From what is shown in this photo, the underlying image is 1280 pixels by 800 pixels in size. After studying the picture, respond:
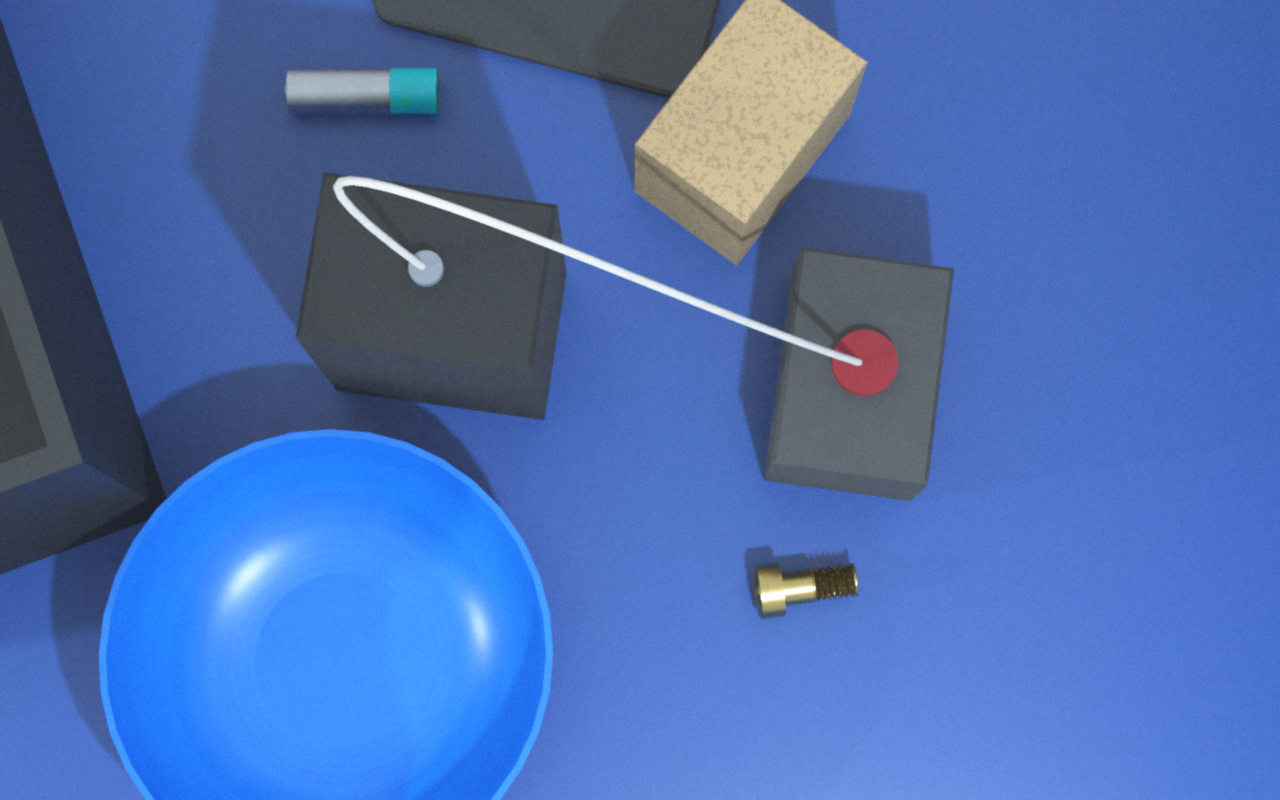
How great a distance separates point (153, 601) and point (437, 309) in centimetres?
20.2

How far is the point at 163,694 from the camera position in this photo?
1.010 metres

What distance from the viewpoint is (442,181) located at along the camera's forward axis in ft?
3.518

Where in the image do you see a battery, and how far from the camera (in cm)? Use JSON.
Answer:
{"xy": [362, 91], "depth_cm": 105.8}

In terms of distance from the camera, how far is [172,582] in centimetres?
101.5

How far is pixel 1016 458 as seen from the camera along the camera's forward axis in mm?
1052

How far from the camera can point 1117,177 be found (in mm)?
1074

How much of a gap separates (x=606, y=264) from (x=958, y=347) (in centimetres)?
26.7

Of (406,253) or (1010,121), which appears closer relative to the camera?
(406,253)

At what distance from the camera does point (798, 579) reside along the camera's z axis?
3.356ft

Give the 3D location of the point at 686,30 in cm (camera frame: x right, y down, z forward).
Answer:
(2.2, -17.5, 107.6)

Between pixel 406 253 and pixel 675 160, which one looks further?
pixel 675 160

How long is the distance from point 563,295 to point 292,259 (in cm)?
12.8

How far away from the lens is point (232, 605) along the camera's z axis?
1033 millimetres

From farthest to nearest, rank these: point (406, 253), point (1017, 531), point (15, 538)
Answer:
point (1017, 531), point (15, 538), point (406, 253)

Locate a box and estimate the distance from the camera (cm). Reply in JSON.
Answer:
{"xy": [747, 125], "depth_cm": 99.0}

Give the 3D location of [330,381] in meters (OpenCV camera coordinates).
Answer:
(-0.140, -0.008, 1.028)

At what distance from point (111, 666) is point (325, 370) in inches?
6.20

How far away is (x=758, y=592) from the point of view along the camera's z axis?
101.8 cm
